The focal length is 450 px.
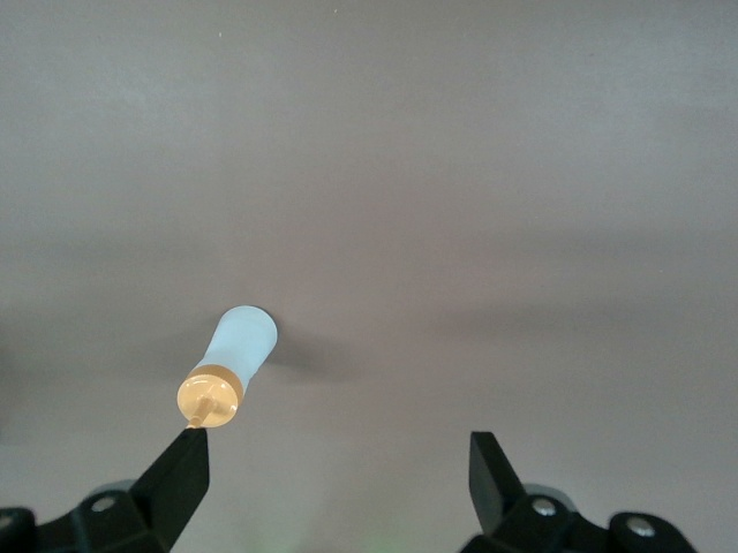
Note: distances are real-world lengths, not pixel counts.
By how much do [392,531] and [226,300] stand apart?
0.40 metres

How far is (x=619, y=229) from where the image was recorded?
0.50m

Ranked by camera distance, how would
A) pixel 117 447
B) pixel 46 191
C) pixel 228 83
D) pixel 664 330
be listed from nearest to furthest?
pixel 228 83 → pixel 46 191 → pixel 664 330 → pixel 117 447

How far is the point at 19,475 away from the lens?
0.60m

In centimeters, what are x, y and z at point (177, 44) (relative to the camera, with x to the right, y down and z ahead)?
(-19.7, -23.7, 44.6)

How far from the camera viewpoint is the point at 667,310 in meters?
0.53

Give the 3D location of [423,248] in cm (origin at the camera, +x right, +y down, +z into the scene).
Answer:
(5.8, -3.4, 50.5)

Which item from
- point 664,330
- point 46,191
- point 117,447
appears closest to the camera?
point 46,191

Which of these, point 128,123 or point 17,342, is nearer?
point 128,123

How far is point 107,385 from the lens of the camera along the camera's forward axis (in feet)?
1.83

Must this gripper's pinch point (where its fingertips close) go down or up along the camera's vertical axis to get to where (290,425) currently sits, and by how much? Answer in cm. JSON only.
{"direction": "down", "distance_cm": 13.0}

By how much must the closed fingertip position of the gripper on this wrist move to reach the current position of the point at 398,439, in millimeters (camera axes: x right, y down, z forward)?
(45, 149, 414)

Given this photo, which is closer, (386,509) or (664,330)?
(664,330)

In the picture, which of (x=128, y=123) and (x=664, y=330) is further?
(x=664, y=330)

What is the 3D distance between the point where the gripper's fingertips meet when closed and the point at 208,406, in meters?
0.26

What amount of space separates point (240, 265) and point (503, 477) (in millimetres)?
440

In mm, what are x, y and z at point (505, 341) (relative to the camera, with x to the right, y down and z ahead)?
(161, 76, 537)

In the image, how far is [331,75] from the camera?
0.45 m

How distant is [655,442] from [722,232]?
281 mm

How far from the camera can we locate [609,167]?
1.569 feet

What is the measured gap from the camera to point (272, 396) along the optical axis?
22.09 inches

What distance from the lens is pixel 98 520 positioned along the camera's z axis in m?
0.10

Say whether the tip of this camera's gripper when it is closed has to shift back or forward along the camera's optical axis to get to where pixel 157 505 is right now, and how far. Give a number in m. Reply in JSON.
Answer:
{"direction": "back", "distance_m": 0.048}

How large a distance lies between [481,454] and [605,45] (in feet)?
1.54

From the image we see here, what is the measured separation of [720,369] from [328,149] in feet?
1.78

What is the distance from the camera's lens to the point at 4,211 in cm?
49.6

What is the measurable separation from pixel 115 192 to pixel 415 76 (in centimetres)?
34.8
